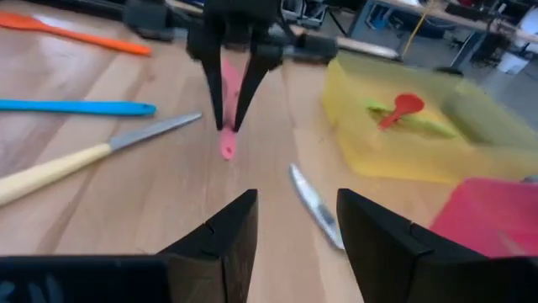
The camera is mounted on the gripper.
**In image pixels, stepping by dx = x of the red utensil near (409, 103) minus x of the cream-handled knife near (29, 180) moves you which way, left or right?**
right

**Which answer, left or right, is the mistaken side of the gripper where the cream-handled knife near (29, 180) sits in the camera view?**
right

